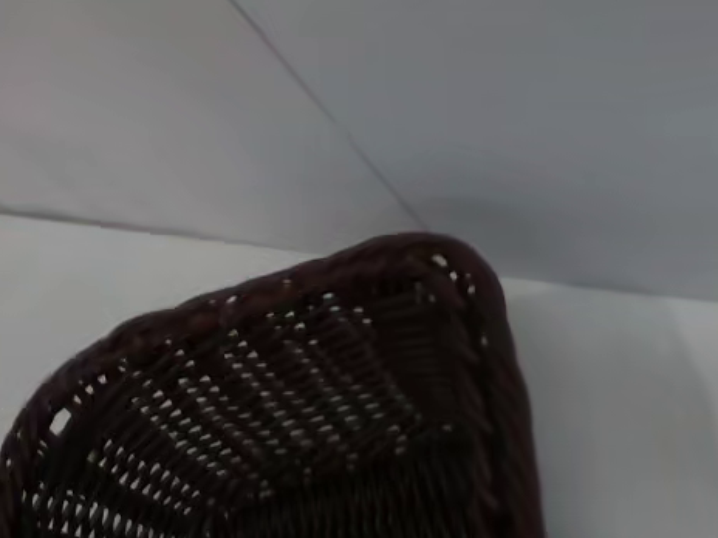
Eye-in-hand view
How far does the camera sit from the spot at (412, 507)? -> 15.6 in
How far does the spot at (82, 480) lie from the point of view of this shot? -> 15.4 in
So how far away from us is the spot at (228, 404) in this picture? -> 15.9 in
